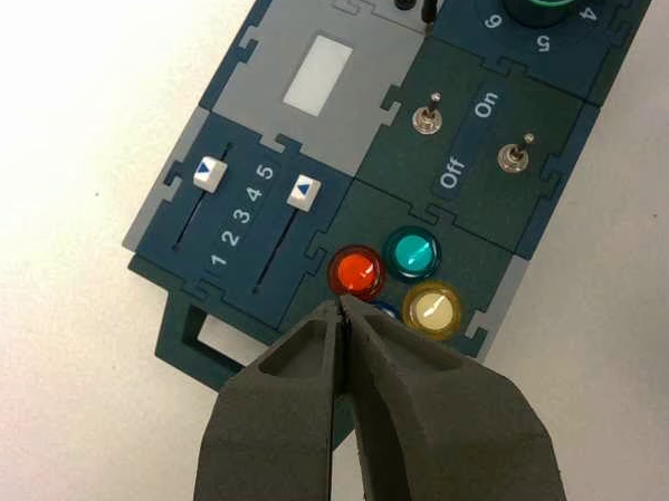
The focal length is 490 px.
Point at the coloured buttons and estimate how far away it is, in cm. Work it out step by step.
Pixel: (412, 253)
Opposite edges: (383, 255), (440, 255)
Apparent size = 440 - 383 = 57 px
Actual size: about 3.1 cm
Depth = focal length * actual size / apparent size = 490 * 3.1 / 57 = 26.6 cm
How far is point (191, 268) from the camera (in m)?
0.29
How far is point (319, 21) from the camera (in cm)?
30.4
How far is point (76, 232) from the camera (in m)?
0.40
